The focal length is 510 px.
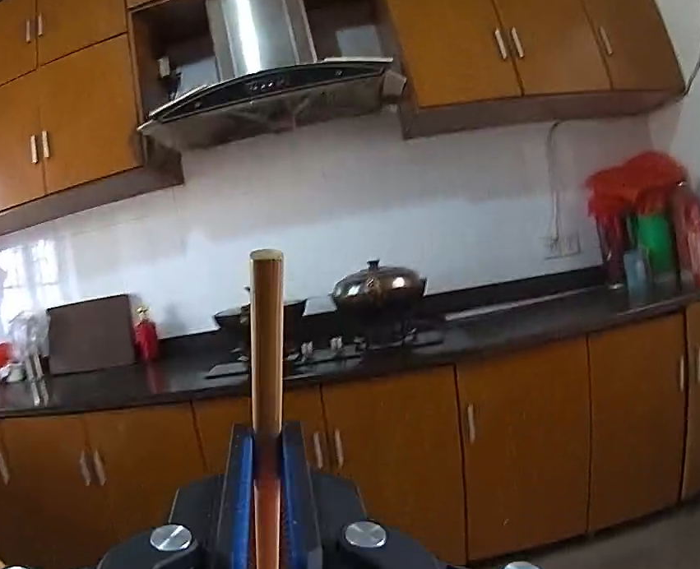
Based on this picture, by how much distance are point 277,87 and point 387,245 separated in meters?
0.75

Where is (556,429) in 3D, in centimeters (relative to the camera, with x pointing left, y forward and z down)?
(-63.4, 139.8, 42.0)

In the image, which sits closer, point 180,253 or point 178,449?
point 178,449

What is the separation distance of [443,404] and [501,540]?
0.52 meters

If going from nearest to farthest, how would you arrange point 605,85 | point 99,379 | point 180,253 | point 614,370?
point 614,370 → point 605,85 → point 99,379 → point 180,253

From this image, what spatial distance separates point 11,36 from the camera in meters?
1.57

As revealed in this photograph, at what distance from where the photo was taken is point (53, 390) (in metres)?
1.64

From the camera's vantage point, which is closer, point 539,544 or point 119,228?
point 539,544

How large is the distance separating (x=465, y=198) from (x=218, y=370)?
1.14 metres

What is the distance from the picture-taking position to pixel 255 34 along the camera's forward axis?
63.69 inches

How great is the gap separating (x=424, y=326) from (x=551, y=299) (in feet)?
1.75

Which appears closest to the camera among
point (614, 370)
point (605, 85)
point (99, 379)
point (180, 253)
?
point (614, 370)

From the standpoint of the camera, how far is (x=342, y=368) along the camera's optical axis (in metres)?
1.41

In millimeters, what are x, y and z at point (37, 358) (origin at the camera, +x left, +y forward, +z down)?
(1356, 1902, 316)

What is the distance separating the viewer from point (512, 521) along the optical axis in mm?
1417

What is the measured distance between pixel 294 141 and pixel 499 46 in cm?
88.4

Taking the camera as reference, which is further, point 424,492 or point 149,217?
point 149,217

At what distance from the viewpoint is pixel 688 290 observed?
1.45 meters

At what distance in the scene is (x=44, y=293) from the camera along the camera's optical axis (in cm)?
201.0

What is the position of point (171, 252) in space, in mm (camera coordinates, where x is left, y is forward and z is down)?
(724, 1985, -138)

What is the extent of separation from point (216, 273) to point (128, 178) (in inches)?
20.50

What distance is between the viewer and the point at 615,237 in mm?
1807

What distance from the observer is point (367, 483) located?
1.41 meters
